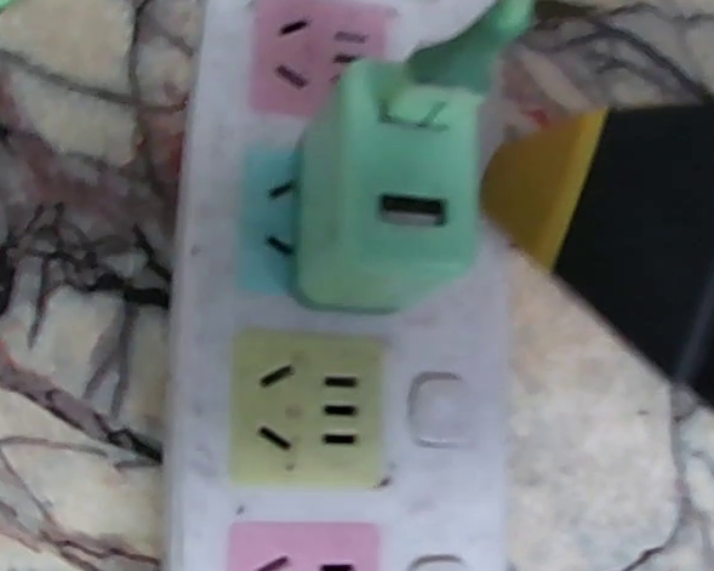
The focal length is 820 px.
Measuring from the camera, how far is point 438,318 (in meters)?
0.187

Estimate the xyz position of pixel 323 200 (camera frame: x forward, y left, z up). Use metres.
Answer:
(0.156, 0.007, 0.016)

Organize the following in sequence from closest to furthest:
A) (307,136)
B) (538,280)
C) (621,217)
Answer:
(621,217) < (307,136) < (538,280)

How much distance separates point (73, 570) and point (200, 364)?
0.215 ft

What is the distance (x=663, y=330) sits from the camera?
0.488ft

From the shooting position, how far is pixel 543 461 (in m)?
0.221

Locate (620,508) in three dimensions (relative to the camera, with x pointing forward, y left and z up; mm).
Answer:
(225, -77, -67)

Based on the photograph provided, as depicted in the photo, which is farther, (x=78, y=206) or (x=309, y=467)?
(x=78, y=206)

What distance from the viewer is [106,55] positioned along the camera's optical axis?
20.6 cm

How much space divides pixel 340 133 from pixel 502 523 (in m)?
0.098

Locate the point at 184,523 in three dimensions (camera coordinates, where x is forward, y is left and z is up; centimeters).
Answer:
(16.4, 3.6, -5.0)

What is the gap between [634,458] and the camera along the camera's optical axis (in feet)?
0.751

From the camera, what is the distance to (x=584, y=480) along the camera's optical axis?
0.223m

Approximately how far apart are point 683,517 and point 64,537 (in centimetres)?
17.9

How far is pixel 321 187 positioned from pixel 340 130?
1.5 centimetres

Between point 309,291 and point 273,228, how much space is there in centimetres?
1.9

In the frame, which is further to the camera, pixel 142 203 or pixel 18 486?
pixel 142 203

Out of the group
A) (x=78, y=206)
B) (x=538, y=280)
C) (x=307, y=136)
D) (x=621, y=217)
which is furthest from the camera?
(x=538, y=280)

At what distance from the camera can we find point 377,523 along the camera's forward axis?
0.573 feet

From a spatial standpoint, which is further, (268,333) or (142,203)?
(142,203)

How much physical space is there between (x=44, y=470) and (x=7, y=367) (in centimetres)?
2.7

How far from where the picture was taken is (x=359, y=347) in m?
0.181

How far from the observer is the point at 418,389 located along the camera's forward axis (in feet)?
0.595
